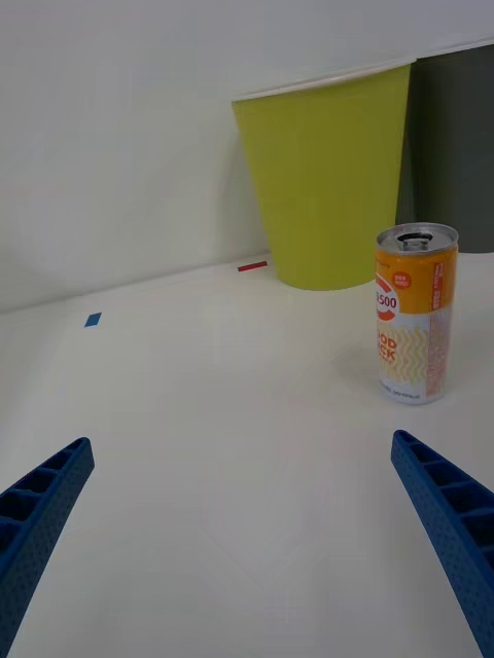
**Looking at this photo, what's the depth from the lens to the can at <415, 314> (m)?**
0.273 metres.

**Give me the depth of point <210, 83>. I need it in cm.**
53.3 centimetres.

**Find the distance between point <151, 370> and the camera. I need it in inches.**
17.0 inches.

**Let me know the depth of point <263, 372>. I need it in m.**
0.393 metres.

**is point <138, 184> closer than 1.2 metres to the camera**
Yes.

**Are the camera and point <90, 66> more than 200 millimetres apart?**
Yes.

